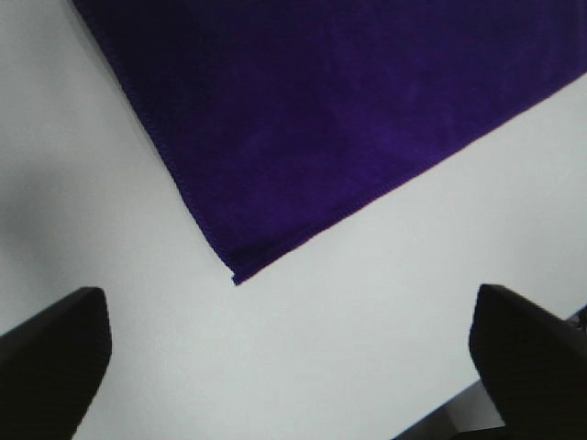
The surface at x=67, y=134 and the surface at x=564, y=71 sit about 28.8 centimetres from each other.
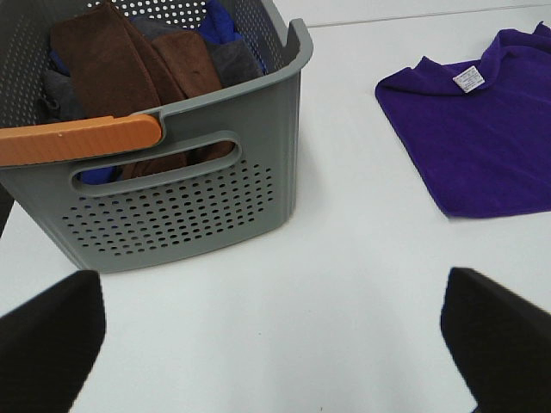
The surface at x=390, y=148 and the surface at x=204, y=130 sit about 28.4 centimetres from each other.
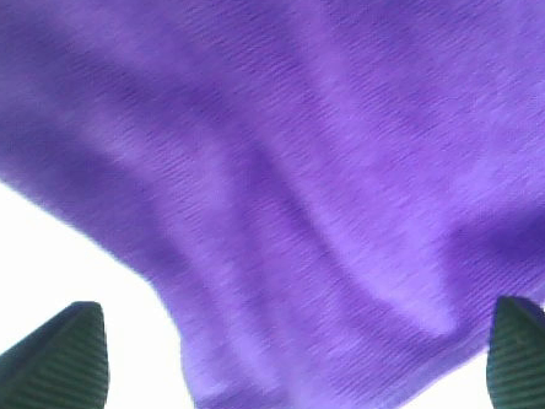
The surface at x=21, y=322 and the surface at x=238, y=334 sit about 6.6 centimetres from each other.
